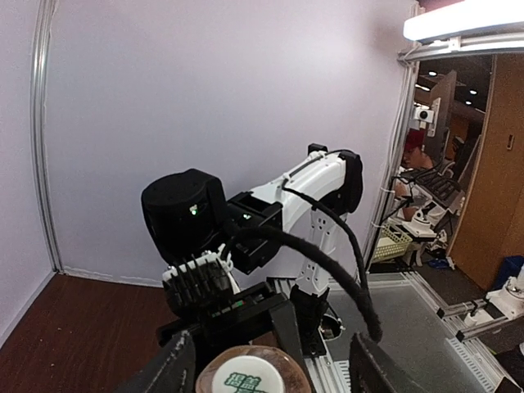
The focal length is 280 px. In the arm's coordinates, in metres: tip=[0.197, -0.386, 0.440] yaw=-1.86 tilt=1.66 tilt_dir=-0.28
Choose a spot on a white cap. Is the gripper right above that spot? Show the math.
White cap: pixel (251, 372)
Spot straight below the gripper: (269, 362)
Gap right in the picture ≈ -0.007 m
Gap up in the picture ≈ -0.004 m
Picture right, in the arm's axes = (cos(yaw), sin(yaw)) = (cos(-1.86), sin(-1.86)) = (-0.285, -0.958)
Picture up, in the arm's axes = (-sin(yaw), cos(yaw)) = (0.958, -0.285)
Move = gap right * picture right + gap up * picture up = -0.007 * (-0.285, -0.958) + (-0.004) * (0.958, -0.285) = (-0.002, 0.008) m
Goal = tip + move = (0.197, -0.386) + (-0.002, 0.008) = (0.195, -0.378) m
Distance to move = sqrt((-0.002)^2 + 0.008^2) = 0.008 m
Lined up (within 0.02 m)? 0.008 < 0.02, so yes
